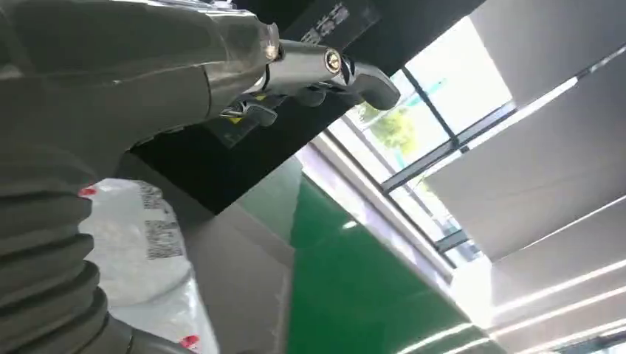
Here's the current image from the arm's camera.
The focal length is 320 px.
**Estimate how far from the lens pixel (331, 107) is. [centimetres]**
35.6 cm

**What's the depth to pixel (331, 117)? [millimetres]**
364 mm

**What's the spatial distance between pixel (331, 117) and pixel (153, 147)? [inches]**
8.9 in

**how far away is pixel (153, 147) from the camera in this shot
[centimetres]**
40.1 cm

